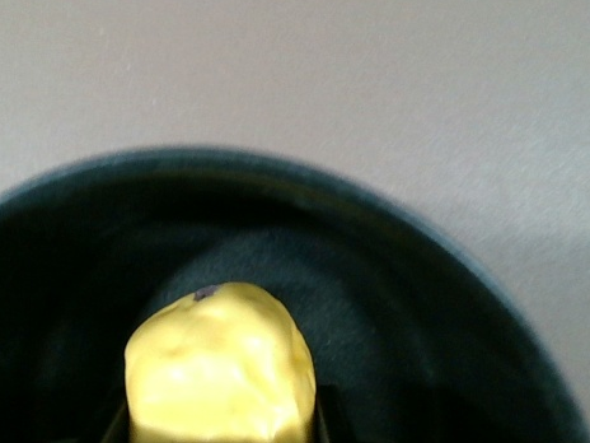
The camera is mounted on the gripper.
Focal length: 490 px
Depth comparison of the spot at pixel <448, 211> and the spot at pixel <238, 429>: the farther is the spot at pixel <448, 211>.
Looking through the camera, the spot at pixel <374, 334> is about eighteen centimetres away.
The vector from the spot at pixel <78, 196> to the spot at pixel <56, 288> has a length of eight centimetres.
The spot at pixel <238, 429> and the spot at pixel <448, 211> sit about eleven centimetres from each other.
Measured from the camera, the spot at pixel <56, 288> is seventeen centimetres away.
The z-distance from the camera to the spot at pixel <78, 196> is eleven centimetres.
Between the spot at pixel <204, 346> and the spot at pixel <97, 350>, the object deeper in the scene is the spot at pixel <97, 350>.
